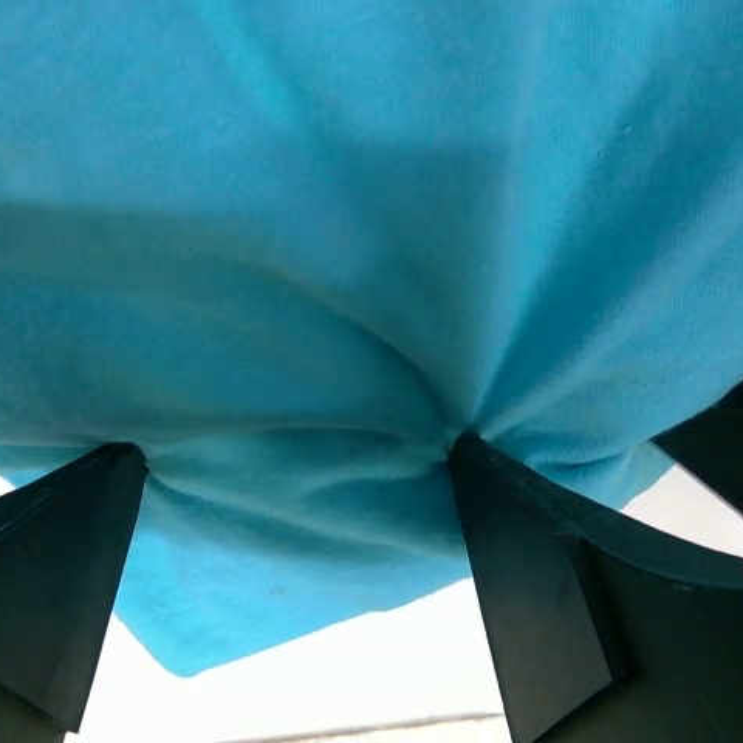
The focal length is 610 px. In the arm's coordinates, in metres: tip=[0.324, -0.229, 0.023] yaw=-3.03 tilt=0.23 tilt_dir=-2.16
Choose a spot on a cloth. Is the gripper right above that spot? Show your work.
Cloth: pixel (279, 246)
Where the gripper would land: (293, 446)
Offset right in the picture ≈ -0.001 m
Offset up in the picture ≈ 0.060 m
Picture right, in the arm's axes = (cos(yaw), sin(yaw)) = (cos(-3.03), sin(-3.03)) = (-0.994, -0.111)
Picture up, in the arm's axes = (-sin(yaw), cos(yaw)) = (0.111, -0.994)
Move = offset right · picture right + offset up · picture up = -0.001 · (-0.994, -0.111) + 0.060 · (0.111, -0.994) = (0.008, -0.060) m
Goal = tip + move = (0.324, -0.229) + (0.008, -0.060) = (0.332, -0.289) m
Distance to move = √(0.008² + (-0.060)²) = 0.061 m
Lined up (within 0.02 m)? 0.061 ≥ 0.02, so no
